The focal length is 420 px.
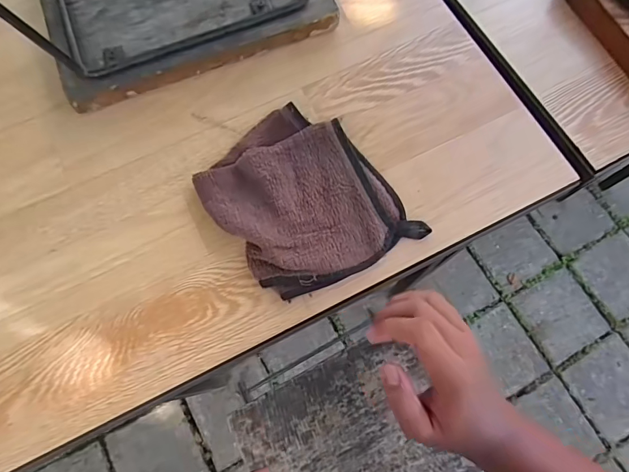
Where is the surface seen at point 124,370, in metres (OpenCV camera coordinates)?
(-0.164, 0.117, 0.365)

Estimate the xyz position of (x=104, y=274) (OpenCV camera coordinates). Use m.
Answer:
(-0.198, 0.036, 0.397)

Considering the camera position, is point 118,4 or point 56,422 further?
point 118,4

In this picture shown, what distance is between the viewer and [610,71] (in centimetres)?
47.2

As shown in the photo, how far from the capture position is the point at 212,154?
0.434 meters

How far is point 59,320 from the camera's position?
381 mm

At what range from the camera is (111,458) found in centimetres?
104.1

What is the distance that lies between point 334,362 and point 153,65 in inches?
17.67

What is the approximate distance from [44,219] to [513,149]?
18.99 inches

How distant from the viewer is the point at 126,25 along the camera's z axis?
1.499ft

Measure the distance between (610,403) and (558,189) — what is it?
966mm

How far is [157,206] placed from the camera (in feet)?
1.358

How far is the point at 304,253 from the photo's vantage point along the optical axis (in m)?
0.378

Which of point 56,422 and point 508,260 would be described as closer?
point 56,422

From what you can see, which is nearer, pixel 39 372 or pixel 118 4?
pixel 39 372

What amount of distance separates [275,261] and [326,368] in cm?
30.1

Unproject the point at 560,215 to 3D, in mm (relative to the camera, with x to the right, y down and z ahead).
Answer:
(733, -60, 1255)

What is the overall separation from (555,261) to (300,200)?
42.22 inches

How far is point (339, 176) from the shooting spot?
16.19 inches

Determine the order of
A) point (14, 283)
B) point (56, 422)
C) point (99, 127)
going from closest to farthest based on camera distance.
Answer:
point (56, 422) → point (14, 283) → point (99, 127)

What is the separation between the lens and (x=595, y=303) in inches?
45.91

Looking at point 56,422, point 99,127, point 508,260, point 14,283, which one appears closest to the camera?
point 56,422

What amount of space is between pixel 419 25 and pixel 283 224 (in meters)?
0.289
